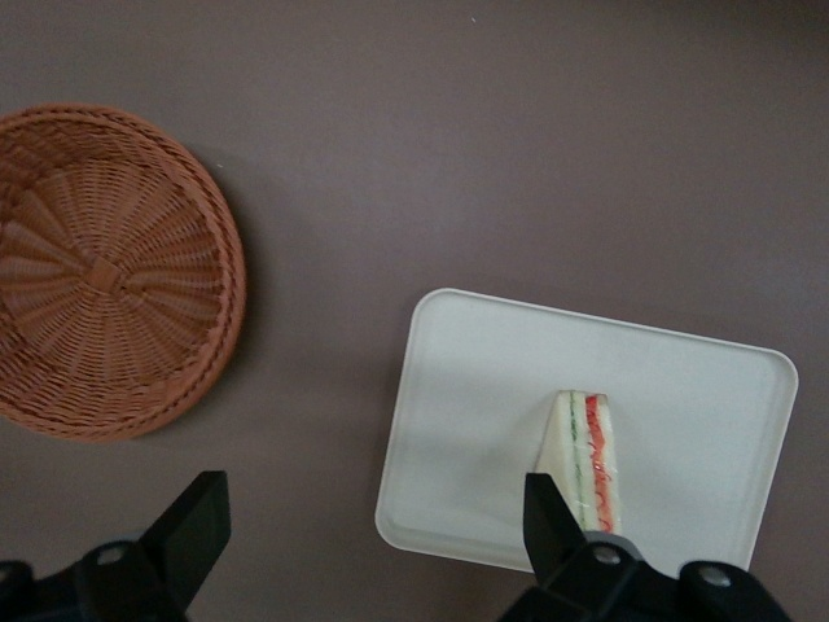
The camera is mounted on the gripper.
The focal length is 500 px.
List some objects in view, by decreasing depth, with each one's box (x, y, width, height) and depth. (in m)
white rectangular tray: [376, 289, 422, 286], 0.490 m
brown wicker basket: [0, 105, 245, 336], 0.470 m

